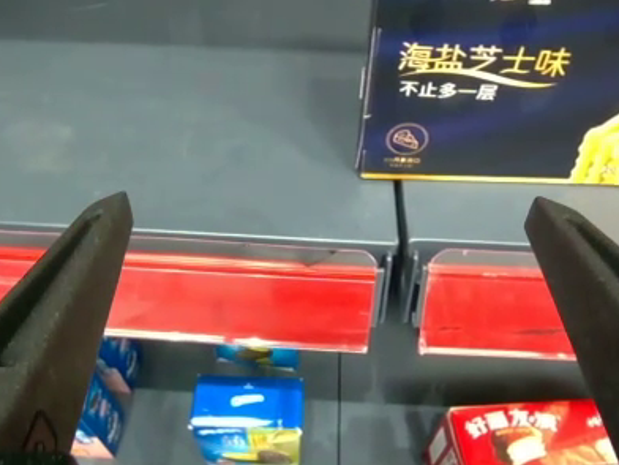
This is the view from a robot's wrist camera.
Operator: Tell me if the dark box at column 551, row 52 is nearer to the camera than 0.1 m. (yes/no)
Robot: no
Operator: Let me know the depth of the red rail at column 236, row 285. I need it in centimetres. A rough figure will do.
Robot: About 21 cm.
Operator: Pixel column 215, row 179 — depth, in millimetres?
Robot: 228 mm.
